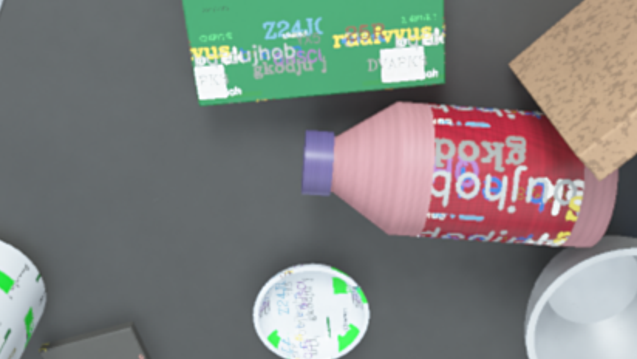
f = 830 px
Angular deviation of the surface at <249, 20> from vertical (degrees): 90
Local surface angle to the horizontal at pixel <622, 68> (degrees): 90
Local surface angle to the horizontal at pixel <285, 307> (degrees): 0
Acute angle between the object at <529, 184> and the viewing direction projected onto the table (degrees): 83
